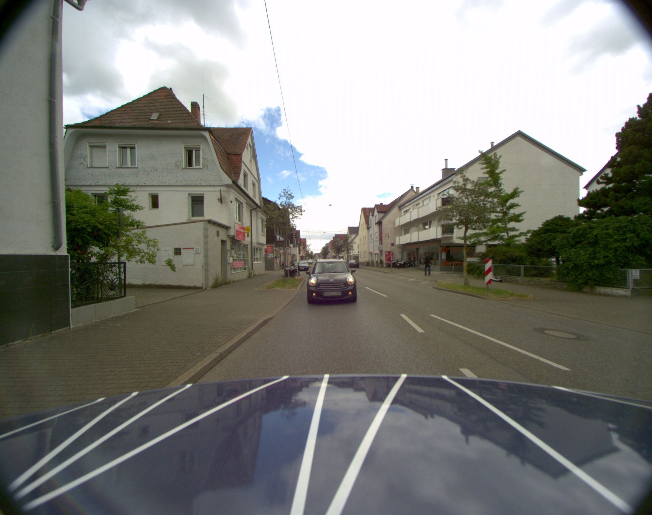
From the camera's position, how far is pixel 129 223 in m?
6.74

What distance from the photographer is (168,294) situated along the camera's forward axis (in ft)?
34.9

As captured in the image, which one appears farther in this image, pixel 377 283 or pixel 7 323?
pixel 377 283

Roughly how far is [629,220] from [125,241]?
16.9 m

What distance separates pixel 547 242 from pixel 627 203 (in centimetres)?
282

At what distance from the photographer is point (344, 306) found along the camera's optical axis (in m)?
8.12

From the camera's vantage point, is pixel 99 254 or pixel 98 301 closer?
pixel 98 301

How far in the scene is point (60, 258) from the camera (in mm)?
4690

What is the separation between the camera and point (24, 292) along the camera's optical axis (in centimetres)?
410

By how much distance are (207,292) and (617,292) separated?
1630 cm

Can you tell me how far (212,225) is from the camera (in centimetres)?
1189

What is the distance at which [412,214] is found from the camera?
2850 cm

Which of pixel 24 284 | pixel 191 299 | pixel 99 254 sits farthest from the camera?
pixel 191 299

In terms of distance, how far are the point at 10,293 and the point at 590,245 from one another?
16466 mm

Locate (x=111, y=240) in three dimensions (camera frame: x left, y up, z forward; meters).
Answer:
(6.14, 0.56, 6.52)

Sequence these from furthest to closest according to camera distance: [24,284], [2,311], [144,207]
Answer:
[144,207]
[24,284]
[2,311]

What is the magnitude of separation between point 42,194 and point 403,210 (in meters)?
35.1

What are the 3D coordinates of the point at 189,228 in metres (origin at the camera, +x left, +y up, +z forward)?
(6.81, 1.57, 11.31)

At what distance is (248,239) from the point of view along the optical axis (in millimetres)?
18315

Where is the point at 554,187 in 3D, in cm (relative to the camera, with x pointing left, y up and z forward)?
(-2096, 667, 2114)

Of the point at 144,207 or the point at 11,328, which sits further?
the point at 144,207

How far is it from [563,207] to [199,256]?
98.9 feet

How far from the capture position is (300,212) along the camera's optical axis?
14056 millimetres
